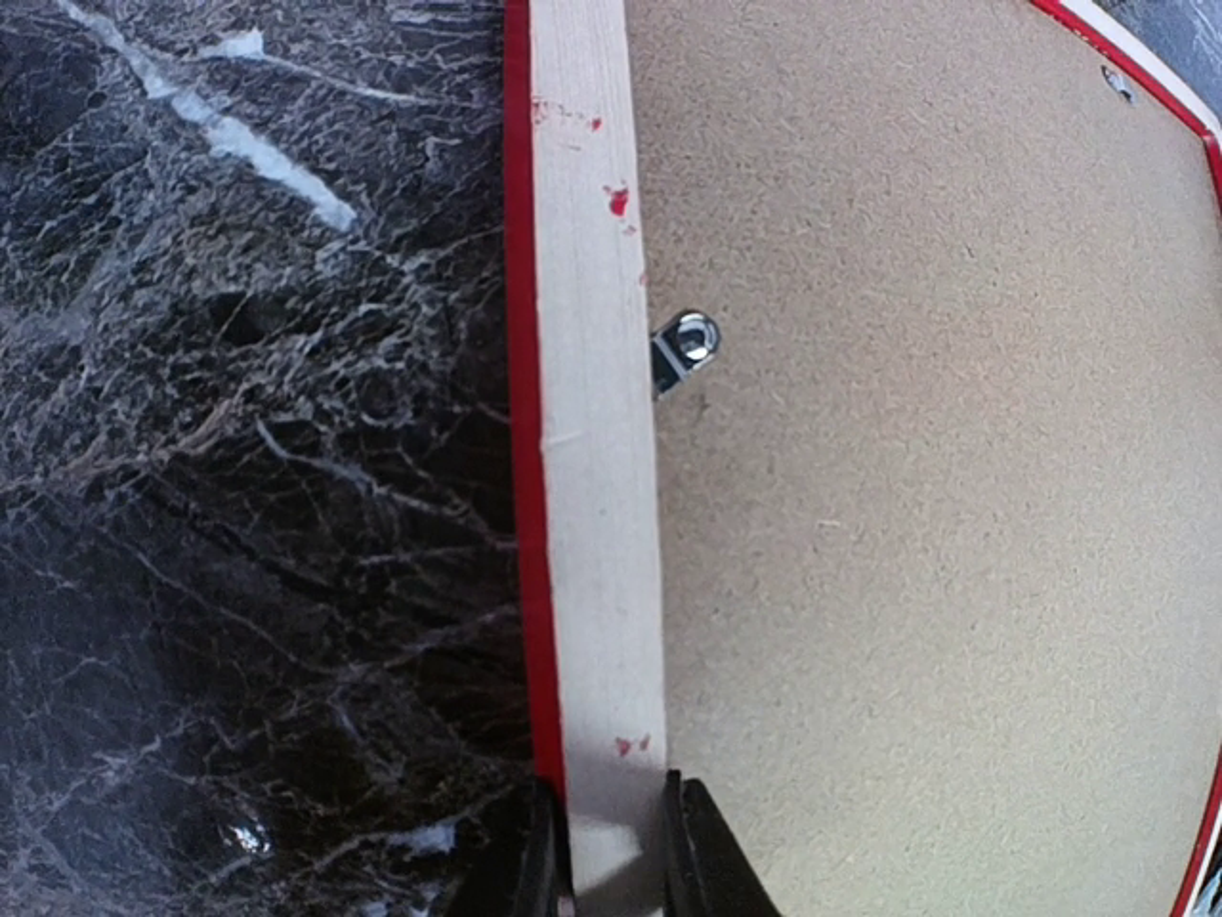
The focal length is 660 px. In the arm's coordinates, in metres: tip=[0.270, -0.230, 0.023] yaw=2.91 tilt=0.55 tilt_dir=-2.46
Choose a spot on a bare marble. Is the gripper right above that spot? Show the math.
Bare marble: at (264, 702)
Where the gripper would land: (609, 808)
Error right in the image ~ -0.051 m
Error up in the image ~ 0.018 m
Image right, in the arm's axes = (cos(yaw), sin(yaw)) = (cos(2.91), sin(2.91)) = (-0.973, 0.230)
Image up, in the arm's axes = (-sin(yaw), cos(yaw)) = (-0.230, -0.973)
Move = error right * image right + error up * image up = -0.051 * (-0.973, 0.230) + 0.018 * (-0.230, -0.973) = (0.045, -0.029) m
New position = tip + move = (0.270, -0.230) + (0.045, -0.029) = (0.315, -0.259) m
Distance to move = sqrt(0.045**2 + (-0.029)**2) = 0.054 m
Lined up (within 0.02 m)? 0.054 >= 0.02, so no
